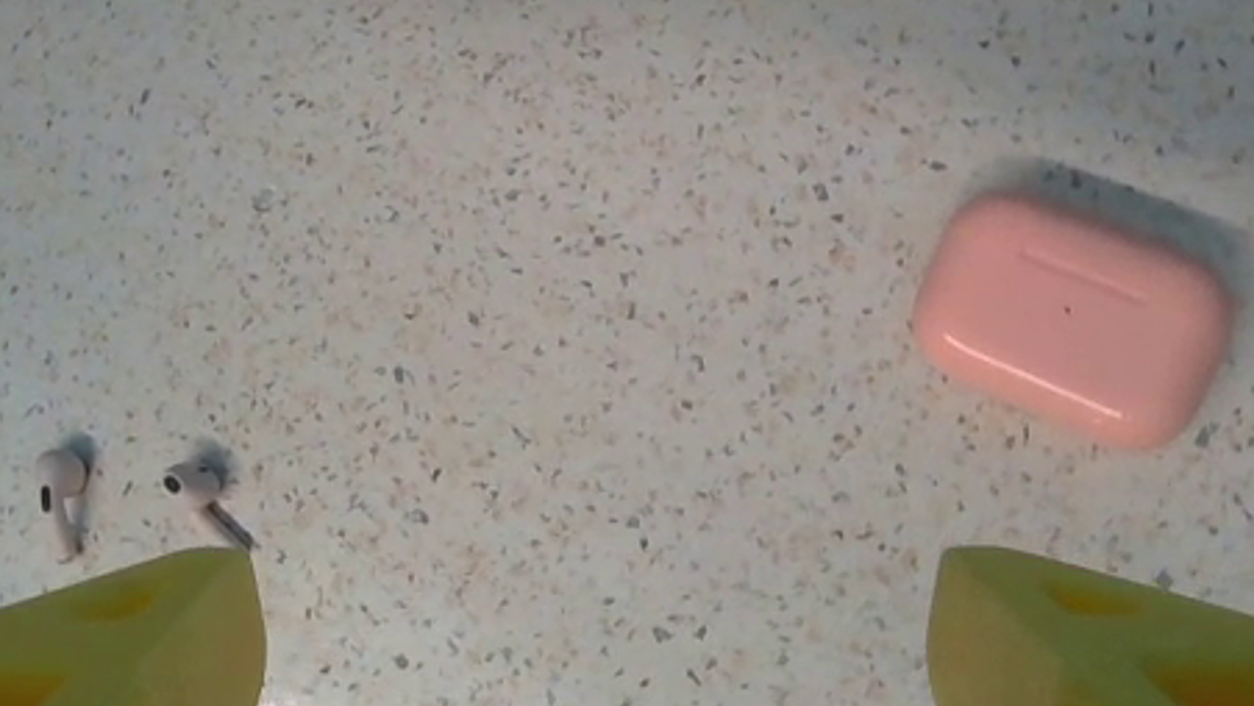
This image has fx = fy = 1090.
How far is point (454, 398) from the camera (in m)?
0.293
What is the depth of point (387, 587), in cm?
28.7
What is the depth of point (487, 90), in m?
0.311
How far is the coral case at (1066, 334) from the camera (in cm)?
23.1
